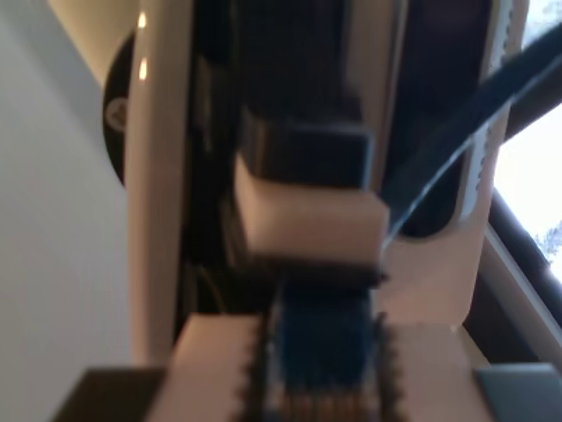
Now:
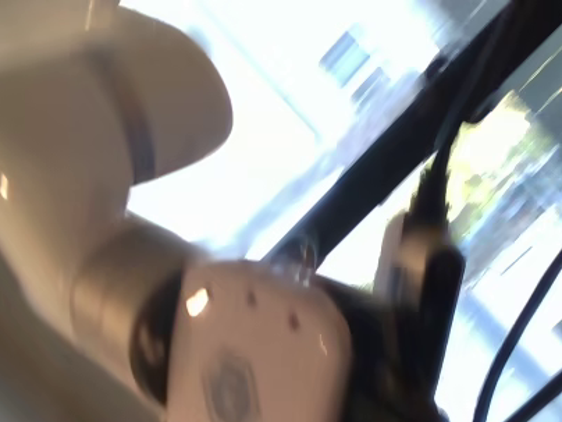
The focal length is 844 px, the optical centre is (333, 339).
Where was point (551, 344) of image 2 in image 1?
out of view
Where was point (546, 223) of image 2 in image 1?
out of view
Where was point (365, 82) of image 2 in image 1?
out of view
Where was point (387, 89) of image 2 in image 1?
out of view
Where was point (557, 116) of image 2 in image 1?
out of view
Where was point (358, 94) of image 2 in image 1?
out of view
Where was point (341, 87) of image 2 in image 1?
out of view
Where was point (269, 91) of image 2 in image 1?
out of view
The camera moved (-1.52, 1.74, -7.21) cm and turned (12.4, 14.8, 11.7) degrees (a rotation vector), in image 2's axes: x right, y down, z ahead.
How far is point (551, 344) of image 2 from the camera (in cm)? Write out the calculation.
Match in image 1: out of view, so can't triangulate
Estimated depth ~ 264.9 cm
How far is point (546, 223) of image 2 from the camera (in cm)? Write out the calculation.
Match in image 1: out of view, so can't triangulate
Estimated depth ~ 272.8 cm
